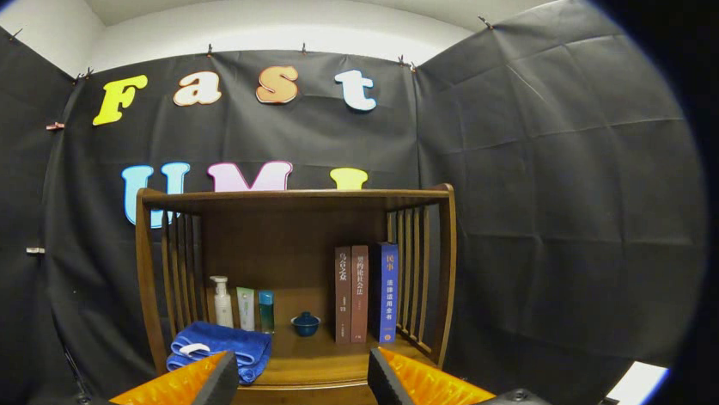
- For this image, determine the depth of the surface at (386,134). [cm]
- 132.5 cm.
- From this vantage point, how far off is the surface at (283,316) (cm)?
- 71.9 cm.
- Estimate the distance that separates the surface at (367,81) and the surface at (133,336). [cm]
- 183.5 cm.
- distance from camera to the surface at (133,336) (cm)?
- 79.5 cm.
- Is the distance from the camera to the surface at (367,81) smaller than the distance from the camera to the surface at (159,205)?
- Nope.
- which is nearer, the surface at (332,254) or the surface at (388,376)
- The surface at (388,376).
